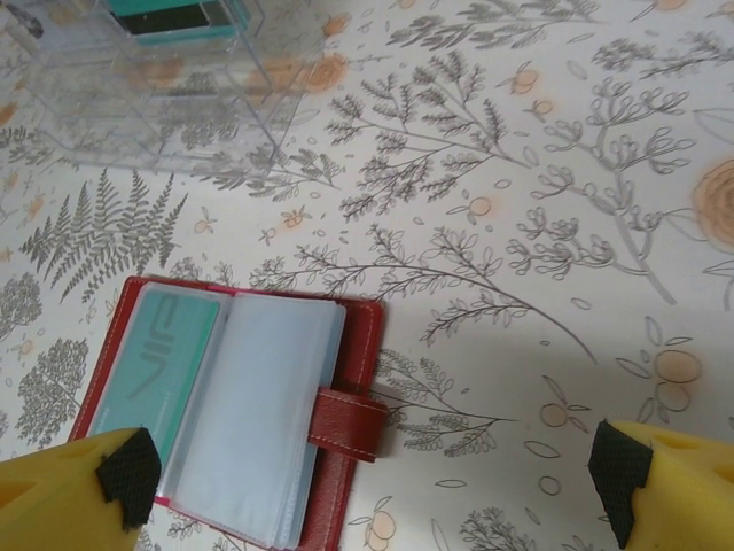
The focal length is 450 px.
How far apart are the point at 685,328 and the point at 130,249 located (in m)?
0.288

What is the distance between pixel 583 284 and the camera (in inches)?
6.56

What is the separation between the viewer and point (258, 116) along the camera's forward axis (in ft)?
0.872

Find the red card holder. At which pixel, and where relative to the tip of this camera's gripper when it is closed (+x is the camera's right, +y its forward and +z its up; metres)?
(301,459), offset (-0.027, 0.075, -0.034)

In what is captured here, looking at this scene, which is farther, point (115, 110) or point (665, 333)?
point (115, 110)

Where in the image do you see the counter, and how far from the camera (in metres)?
[516, 172], 0.194 metres

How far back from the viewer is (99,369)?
239mm

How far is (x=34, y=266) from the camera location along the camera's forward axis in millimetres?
312

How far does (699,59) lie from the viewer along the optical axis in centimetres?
18.0

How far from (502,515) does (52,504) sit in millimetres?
133

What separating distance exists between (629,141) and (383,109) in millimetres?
118

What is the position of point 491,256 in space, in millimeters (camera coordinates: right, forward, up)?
(50, 184, 8)

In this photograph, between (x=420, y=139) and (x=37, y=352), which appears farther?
(x=37, y=352)

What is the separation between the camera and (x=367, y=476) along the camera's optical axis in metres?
0.172

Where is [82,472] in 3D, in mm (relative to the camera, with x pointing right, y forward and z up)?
(-46, 71, -32)

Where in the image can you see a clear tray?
[207, 126]

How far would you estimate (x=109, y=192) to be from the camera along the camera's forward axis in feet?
1.014

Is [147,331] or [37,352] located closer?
[147,331]

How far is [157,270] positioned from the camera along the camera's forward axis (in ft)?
0.854

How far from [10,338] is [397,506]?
283mm
